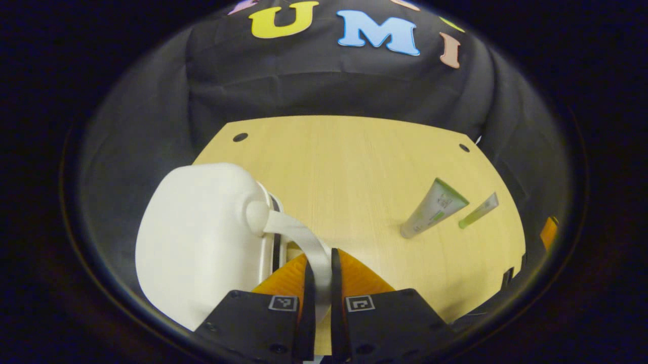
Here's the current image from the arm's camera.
<question>Point (315,251): less than 8cm from camera? Answer yes or no.</question>
<answer>no</answer>
<question>Would you say point (320,274) or point (355,253) is farther from the camera?</question>
<answer>point (355,253)</answer>
<question>How far away from the viewer does point (296,279) sit? Roughly is fine.</question>
<answer>approximately 9cm</answer>
<question>Please tell me the depth of point (245,279) as seen from the camera. Roughly is fine.</question>
<answer>approximately 10cm</answer>
<question>From this vantage point, how far off is point (343,256)? Roughly is fine.</question>
<answer>approximately 12cm</answer>
